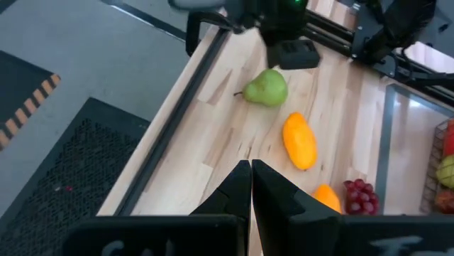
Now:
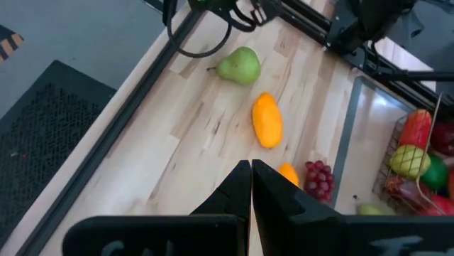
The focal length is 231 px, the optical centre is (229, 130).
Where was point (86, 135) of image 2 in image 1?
[125, 171]
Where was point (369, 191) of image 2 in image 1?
[417, 210]
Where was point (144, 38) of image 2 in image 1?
[166, 64]
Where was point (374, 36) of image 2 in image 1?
[404, 43]
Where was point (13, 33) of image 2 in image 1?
[51, 74]
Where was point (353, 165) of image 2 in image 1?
[396, 180]
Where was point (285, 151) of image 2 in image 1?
[321, 172]
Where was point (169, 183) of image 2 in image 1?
hidden
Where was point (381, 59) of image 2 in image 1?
[414, 64]
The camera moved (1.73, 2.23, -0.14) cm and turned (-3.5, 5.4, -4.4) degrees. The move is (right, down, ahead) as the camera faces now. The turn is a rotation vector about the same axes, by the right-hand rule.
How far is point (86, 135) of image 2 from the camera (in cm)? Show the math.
Match in image 1: (125, 171)
Lens distortion: small
Without the rotation = (125, 171) rotated by (3.5, -5.4, 4.4) degrees = (96, 149)
Parallax in y = 149 − 135 = 14 px
Pixels from centre = 149 − 130 = 19 px
Depth = (focal length × move down − pixels from centre × move ahead) / parallax = (231 × 2.23 − 19 × (-0.14)) / 14 = (515.13 − (-2.66)) / 14 = 517.79 / 14 = 37.0 cm
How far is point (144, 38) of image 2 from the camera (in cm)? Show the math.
Match in image 1: (166, 64)
Lens distortion: small
Without the rotation = (166, 64) rotated by (3.5, -5.4, 4.4) degrees = (147, 40)
Parallax in x = 147 − 144 = 3 px, too small to triangulate
Depth ≈ 135.9 cm
